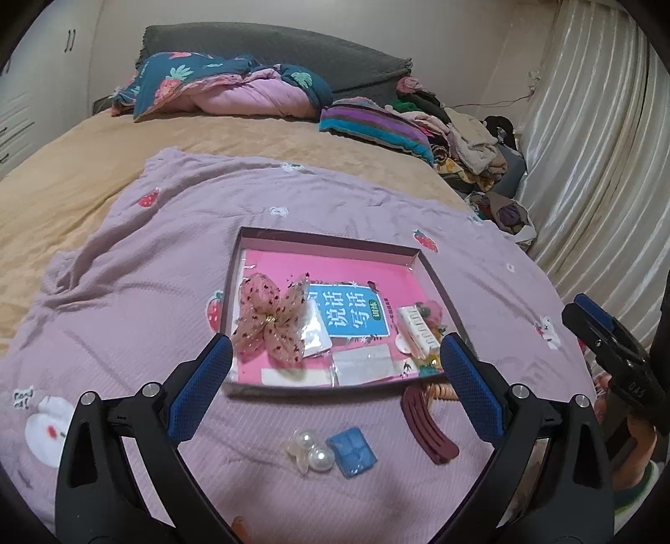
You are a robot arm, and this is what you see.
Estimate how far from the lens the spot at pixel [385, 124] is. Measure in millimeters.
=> 1075 millimetres
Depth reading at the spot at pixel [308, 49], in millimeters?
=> 1393 millimetres
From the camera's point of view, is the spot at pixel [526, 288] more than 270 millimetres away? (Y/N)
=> Y
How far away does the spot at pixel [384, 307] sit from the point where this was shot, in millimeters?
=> 355 millimetres
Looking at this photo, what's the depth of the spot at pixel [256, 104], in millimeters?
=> 969 millimetres
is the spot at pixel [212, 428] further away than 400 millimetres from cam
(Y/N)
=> N
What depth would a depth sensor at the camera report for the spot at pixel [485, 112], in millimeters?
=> 1724 millimetres
